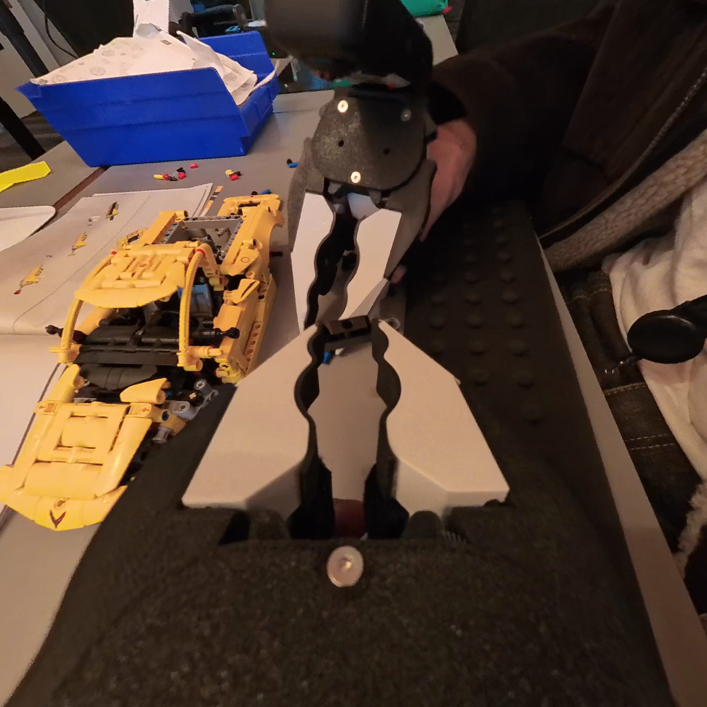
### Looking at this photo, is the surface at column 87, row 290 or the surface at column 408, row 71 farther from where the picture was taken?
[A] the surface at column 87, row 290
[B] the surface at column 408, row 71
A

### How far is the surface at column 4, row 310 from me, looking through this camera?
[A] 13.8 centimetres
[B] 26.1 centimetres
B

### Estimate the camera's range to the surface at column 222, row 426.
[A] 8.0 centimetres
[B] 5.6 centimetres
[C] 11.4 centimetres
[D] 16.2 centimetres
A

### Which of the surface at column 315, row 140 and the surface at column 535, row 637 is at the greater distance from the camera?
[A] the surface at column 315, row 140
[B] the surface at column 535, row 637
A

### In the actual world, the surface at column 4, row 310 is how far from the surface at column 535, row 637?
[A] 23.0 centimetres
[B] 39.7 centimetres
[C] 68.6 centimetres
B

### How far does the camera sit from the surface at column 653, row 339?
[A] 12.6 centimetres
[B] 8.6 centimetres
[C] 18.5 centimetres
C

